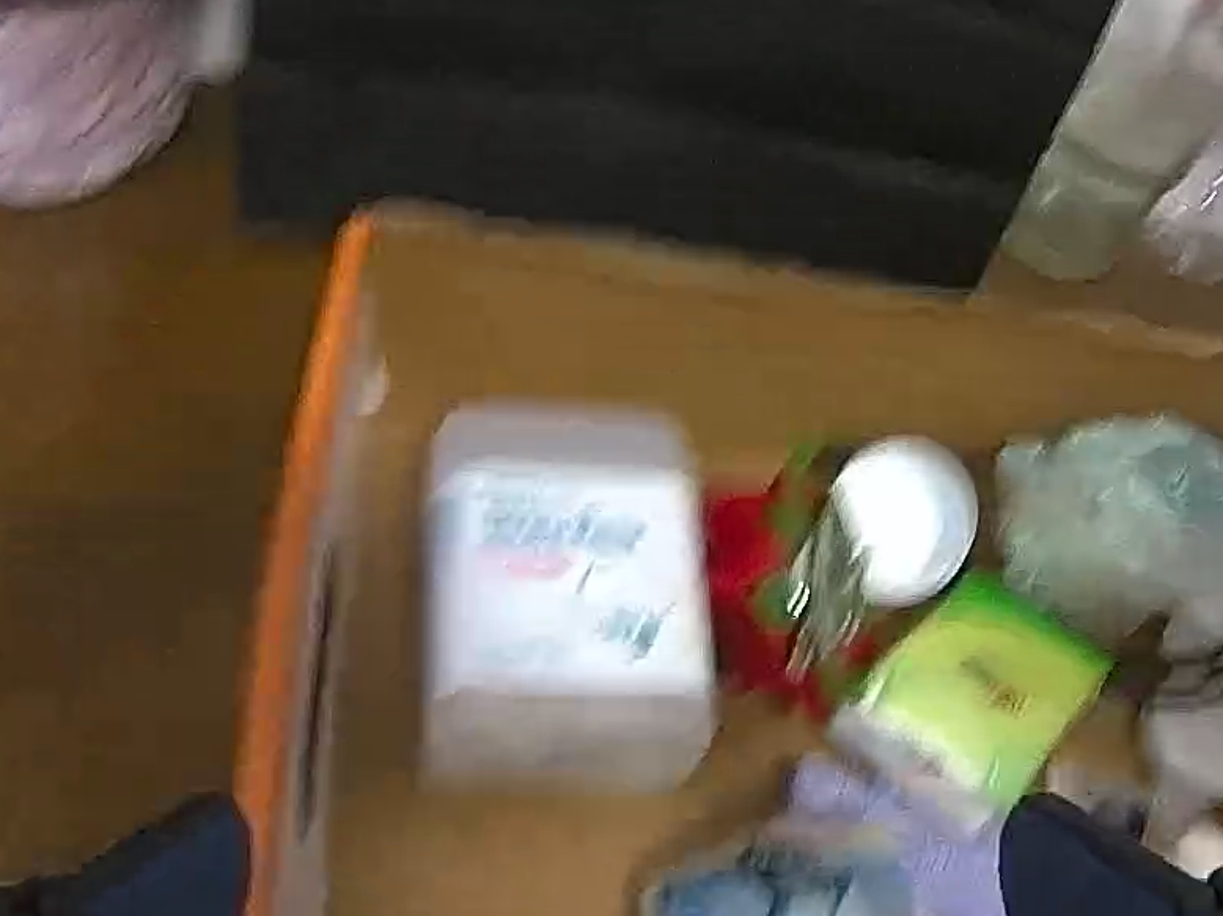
To slide the orange-edged cardboard box at [297, 594] away from the centre of the photo, which side of it should you push on, right or left?
A: right
B: left
Answer: A
Suppose the orange-edged cardboard box at [297, 594] gets bumped leftward in the photo. Does that move it toward the centre?
A: no
B: yes
Answer: A
